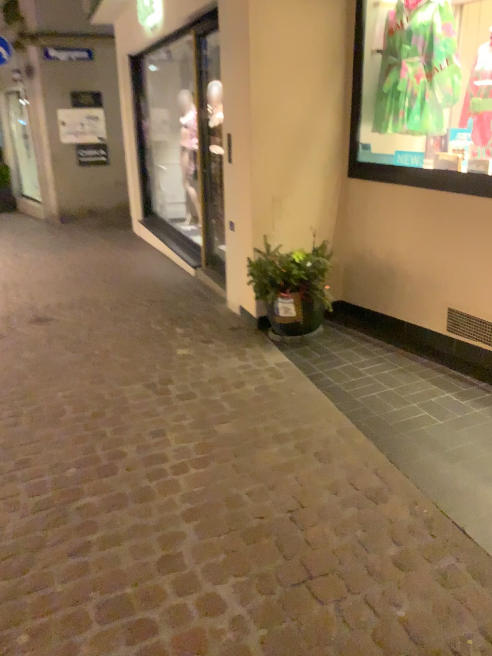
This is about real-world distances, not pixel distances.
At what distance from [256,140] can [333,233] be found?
2.86ft

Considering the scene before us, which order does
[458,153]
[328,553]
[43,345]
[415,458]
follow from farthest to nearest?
[43,345] → [458,153] → [415,458] → [328,553]

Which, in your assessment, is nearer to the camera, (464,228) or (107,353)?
(464,228)

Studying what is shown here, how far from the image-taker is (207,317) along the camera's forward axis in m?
4.29

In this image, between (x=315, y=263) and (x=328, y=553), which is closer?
(x=328, y=553)

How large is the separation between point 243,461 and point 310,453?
0.95 feet

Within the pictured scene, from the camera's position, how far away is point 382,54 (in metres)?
3.47

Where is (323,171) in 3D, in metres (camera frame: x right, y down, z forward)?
(0.54, -1.02, 3.75)

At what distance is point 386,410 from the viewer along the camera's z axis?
8.73ft

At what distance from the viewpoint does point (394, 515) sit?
193cm

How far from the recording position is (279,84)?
348cm

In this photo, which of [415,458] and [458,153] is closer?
[415,458]

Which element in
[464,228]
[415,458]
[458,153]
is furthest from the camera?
[458,153]

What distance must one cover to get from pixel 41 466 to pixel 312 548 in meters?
1.26

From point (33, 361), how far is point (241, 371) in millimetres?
1445

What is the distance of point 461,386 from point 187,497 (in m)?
1.52

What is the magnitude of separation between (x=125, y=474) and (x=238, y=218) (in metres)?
2.05

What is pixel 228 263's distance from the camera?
3990mm

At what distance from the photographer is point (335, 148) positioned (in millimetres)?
3725

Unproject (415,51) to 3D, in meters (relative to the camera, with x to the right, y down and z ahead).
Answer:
(1.02, -1.62, 3.28)

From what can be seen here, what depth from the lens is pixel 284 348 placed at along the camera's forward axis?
3549 millimetres

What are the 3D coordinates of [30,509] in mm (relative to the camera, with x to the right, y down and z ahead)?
(-824, 727, 2100)

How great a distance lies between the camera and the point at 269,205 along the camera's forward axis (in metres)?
3.73
